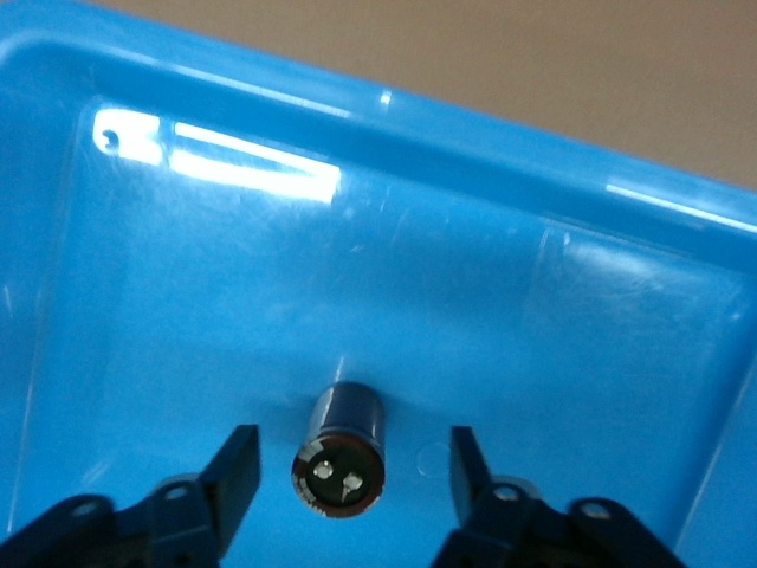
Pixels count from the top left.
Is the capacitor less than 4cm from where the fingers end? (Y/N)
Y
